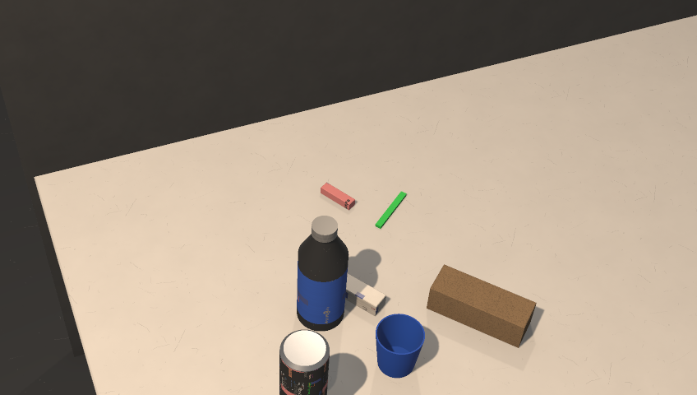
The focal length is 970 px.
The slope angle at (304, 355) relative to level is 0°.
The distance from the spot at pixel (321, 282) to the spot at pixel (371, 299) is 10.7 centimeters.
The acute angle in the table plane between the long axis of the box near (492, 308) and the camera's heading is 66°.
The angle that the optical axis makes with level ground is 47°.
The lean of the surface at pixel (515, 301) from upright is 90°.
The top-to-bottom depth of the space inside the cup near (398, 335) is 5.6 centimeters.
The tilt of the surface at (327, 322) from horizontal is 89°.
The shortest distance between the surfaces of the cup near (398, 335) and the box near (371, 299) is 4.6 centimeters.
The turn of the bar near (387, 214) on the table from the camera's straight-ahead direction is 27°.
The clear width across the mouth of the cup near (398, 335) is 5.5 centimeters.
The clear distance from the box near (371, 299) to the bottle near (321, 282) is 0.5 centimeters.
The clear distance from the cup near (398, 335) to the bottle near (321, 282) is 5.9 centimeters.
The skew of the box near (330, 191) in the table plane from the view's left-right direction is 38°.
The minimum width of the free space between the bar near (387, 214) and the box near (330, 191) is 4.3 centimeters.
